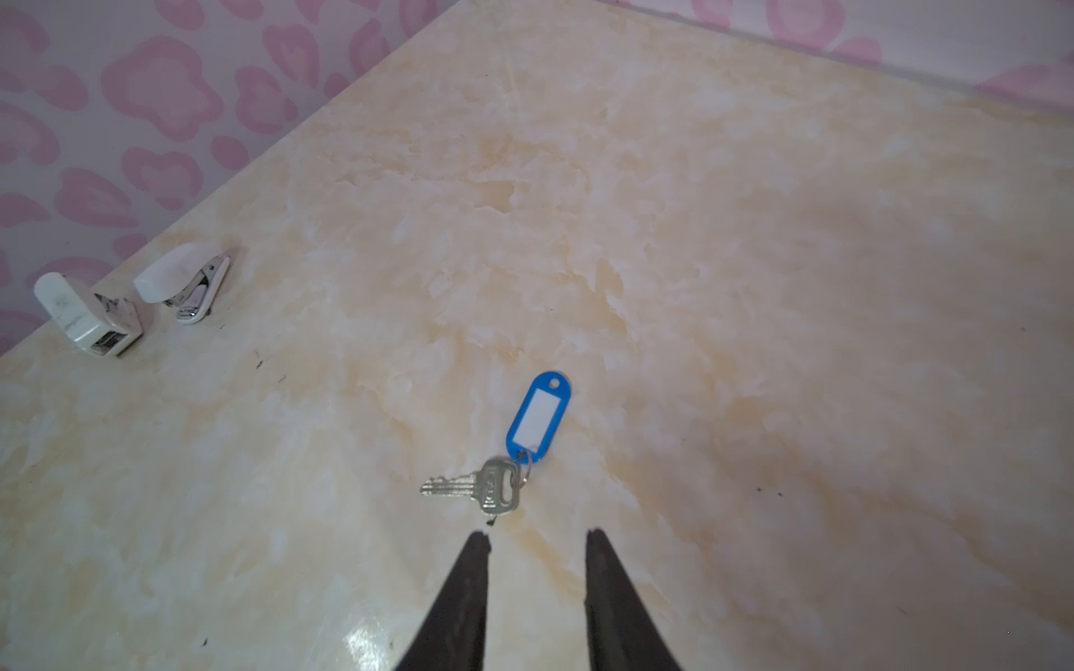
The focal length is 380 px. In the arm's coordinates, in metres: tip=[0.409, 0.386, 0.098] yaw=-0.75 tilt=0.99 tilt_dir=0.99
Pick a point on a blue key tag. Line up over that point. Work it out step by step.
Blue key tag: at (535, 425)
Where the gripper would land: (577, 554)
Offset right in the image ≈ -0.019 m
Offset up in the image ≈ 0.055 m
Image right, in the arm's axes = (cos(yaw), sin(yaw)) = (cos(-0.75), sin(-0.75)) = (0.732, -0.682)
Image up, in the arm's axes = (-sin(yaw), cos(yaw)) = (0.682, 0.732)
Move = offset right × image right + offset up × image up = -0.019 × (0.732, -0.682) + 0.055 × (0.682, 0.732) = (0.024, 0.053) m
Target = tip + move = (0.409, 0.386) + (0.024, 0.053) = (0.433, 0.439) m
Length of the move = √(0.024² + 0.053²) = 0.058 m
Lined up before the move (within 0.02 m)? 0.058 ≥ 0.02, so no
